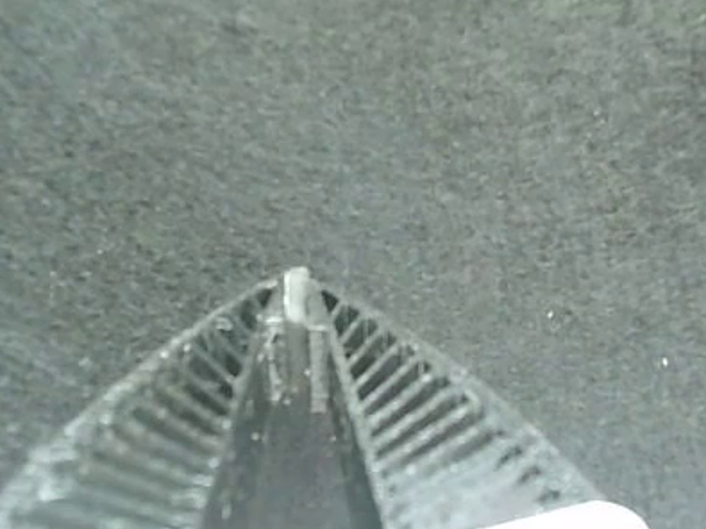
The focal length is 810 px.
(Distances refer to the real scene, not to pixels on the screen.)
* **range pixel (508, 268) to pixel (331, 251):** 32 mm
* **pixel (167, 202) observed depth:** 136 mm
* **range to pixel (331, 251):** 144 mm
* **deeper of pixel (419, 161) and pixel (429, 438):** Pixel (419, 161)
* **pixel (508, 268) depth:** 147 mm
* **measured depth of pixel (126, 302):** 136 mm
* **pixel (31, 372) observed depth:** 136 mm
